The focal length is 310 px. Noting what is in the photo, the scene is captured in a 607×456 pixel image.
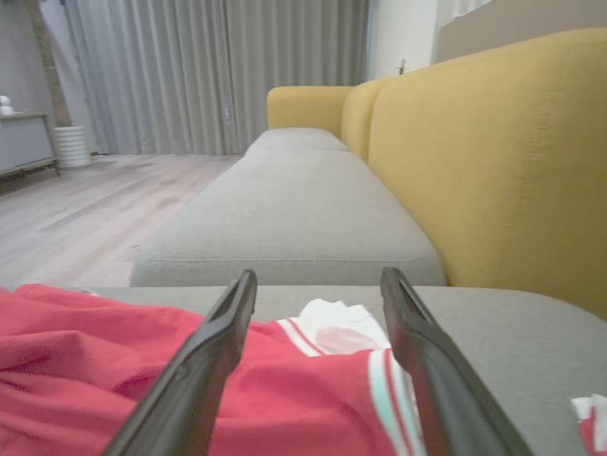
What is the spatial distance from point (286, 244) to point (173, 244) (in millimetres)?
197

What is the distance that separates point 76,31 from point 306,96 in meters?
2.487

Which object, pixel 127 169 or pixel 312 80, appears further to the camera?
pixel 312 80

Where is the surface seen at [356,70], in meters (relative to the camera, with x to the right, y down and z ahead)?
(0.542, -1.601, 3.293)

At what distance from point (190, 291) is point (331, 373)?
264 mm

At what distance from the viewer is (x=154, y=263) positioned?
524 millimetres

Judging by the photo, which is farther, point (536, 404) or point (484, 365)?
point (484, 365)

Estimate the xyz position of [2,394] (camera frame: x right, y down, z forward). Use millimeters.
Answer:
(-184, 101, 180)

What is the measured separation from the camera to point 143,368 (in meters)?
0.177

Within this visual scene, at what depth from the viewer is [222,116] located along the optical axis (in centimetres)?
345.6

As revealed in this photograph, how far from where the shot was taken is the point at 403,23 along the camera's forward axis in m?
2.008

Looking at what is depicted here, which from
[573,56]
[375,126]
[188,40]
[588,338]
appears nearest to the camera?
[588,338]

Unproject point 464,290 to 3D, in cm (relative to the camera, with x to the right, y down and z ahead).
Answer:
(20.2, 7.8, 37.9)

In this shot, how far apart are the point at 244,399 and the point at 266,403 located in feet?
0.049

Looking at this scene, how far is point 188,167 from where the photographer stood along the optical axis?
292.9cm

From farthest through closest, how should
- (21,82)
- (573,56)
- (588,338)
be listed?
(21,82)
(573,56)
(588,338)

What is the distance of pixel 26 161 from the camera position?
2.306m

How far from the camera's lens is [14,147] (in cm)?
221.2

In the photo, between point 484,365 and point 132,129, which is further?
point 132,129

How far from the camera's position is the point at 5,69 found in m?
2.515

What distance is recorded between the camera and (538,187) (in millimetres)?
424

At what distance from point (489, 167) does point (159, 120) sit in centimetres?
367.1

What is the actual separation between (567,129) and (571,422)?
36.6cm
